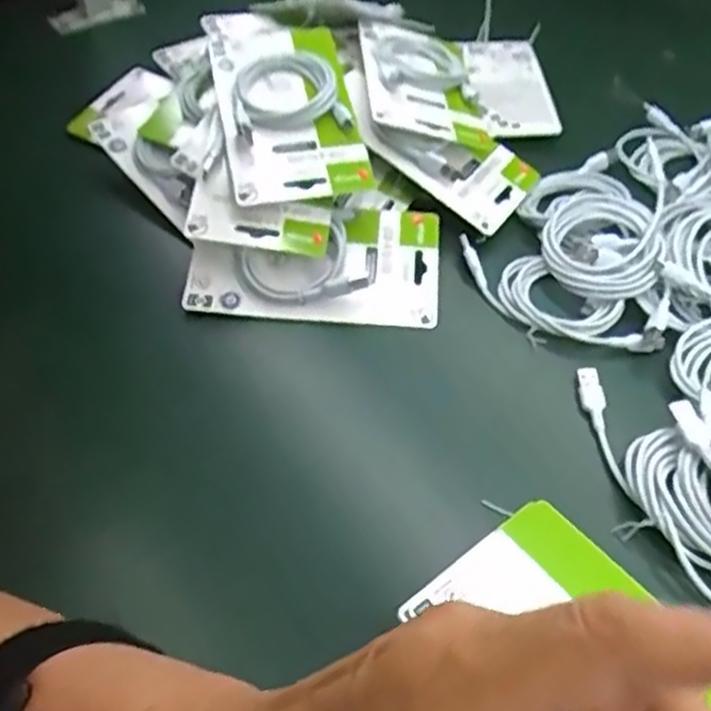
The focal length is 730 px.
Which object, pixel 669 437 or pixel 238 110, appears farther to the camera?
pixel 238 110

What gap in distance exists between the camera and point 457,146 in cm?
57.1

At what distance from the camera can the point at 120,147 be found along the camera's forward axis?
1.970 feet

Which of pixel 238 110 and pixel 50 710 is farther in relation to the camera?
pixel 238 110

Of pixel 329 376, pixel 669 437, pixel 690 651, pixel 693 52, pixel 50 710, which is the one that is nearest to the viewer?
pixel 690 651

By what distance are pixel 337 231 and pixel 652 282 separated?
22.4cm

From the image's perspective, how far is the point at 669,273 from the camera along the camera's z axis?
50.6 centimetres

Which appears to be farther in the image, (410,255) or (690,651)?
(410,255)

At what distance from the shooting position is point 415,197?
58.1 cm

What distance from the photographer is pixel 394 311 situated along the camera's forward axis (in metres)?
0.516

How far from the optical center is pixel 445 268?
53.1 centimetres

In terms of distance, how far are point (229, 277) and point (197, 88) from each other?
19.1cm

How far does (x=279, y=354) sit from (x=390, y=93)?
21.6 cm

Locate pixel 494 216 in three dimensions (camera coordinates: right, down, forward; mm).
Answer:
(108, -108, 570)

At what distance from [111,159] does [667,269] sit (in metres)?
0.433

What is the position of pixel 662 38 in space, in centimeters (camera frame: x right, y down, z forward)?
(32.3, -33.4, 76.8)

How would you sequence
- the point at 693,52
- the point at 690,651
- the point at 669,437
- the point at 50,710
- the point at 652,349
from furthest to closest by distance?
the point at 693,52
the point at 652,349
the point at 669,437
the point at 50,710
the point at 690,651

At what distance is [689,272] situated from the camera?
510 mm

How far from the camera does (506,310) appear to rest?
1.727 ft

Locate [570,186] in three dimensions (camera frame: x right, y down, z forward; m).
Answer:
(0.177, -0.139, 0.601)

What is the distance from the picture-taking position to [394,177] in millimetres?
569

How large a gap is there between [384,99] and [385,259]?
12.2cm

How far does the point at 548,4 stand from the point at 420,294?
1.599ft
